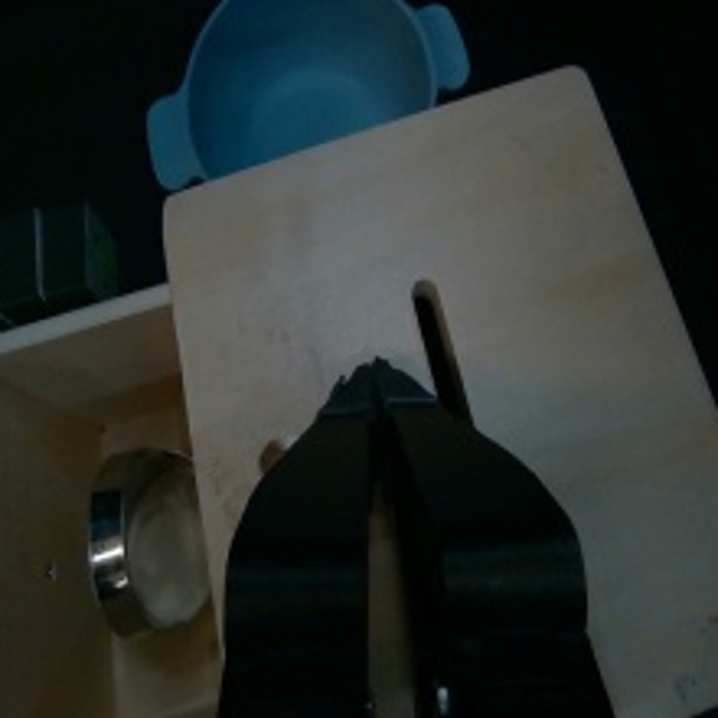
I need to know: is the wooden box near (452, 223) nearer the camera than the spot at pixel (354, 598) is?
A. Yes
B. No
B. No
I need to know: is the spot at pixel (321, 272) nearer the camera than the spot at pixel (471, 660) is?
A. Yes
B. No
B. No
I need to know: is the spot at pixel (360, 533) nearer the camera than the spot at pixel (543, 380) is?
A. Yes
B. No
A. Yes
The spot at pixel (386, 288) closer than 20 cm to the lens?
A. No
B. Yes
B. Yes
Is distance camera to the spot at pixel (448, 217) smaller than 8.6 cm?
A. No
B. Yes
A. No
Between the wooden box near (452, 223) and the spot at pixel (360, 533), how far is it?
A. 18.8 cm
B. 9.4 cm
B. 9.4 cm
